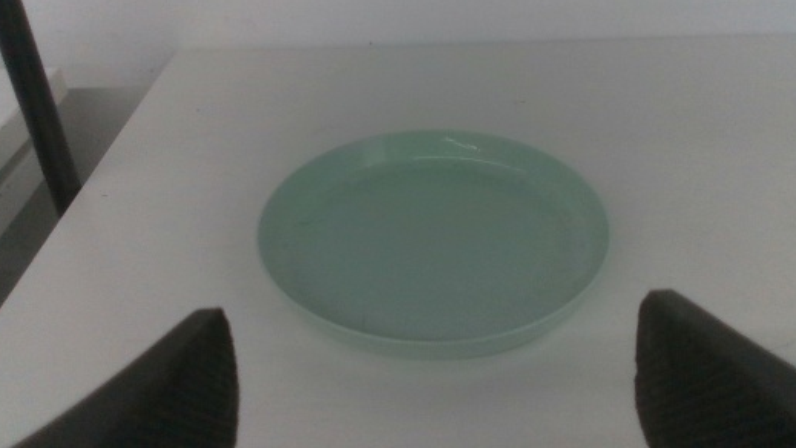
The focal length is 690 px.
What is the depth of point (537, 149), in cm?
43.5
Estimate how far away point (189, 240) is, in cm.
39.2
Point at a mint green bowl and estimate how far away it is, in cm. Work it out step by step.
Position in the image: (434, 232)
Edges: (259, 243), (606, 243)
Apparent span = 606 - 259 = 347 px
Actual span: about 18.3 cm
Distance from the camera = focal length * actual span / apparent span = 690 * 18.3 / 347 = 36.4 cm
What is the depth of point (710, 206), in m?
0.41
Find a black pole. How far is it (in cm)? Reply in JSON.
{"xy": [36, 109], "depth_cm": 41.0}
